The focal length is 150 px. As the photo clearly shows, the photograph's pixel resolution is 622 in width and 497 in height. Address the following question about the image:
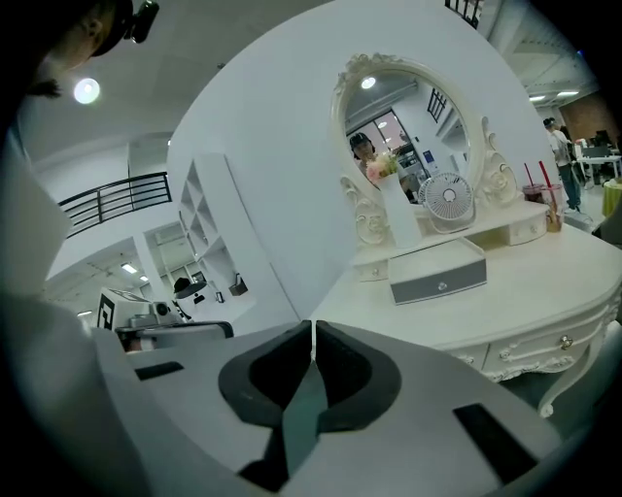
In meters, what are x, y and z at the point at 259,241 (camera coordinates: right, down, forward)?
(-0.391, -0.059, 1.038)

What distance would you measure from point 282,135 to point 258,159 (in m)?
0.24

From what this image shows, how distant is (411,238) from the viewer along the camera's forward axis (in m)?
0.43

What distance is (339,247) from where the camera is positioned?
0.73m

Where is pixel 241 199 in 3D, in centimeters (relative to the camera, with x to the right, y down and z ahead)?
(-53.5, -37.3, 99.6)

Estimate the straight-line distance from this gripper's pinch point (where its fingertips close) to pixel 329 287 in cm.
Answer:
77.6

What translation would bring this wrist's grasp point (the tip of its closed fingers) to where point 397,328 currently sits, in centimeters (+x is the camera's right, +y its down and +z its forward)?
(19.6, 12.4, 16.8)

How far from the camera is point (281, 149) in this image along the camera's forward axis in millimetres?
695

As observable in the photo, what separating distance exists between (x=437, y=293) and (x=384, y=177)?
358 mm

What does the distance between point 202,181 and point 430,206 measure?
1.22 metres

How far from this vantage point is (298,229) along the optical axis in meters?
0.83

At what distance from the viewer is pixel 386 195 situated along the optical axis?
0.43 meters

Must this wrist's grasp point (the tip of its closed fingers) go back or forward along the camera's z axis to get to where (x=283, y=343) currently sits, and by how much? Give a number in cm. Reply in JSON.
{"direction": "back", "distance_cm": 3.2}

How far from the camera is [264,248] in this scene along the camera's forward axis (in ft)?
3.42

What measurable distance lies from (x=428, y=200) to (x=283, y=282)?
98.4 centimetres

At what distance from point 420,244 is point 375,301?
23.5 cm

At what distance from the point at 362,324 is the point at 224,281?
4.762ft

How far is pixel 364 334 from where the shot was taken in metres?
0.08

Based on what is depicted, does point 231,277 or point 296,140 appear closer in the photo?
point 296,140

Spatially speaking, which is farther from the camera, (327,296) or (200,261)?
(200,261)

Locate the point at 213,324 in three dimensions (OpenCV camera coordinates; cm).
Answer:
(-10.5, 7.9, 12.6)

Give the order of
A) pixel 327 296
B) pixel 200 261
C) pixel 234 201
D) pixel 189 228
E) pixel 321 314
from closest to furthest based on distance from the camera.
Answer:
pixel 321 314
pixel 327 296
pixel 234 201
pixel 189 228
pixel 200 261

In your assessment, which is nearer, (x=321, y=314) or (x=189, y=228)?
(x=321, y=314)

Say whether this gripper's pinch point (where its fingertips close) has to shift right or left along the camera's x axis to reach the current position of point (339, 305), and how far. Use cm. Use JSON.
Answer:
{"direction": "right", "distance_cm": 9.9}

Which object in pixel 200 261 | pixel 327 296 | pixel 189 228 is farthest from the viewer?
pixel 200 261

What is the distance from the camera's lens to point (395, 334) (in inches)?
10.43

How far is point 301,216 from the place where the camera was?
0.79 meters
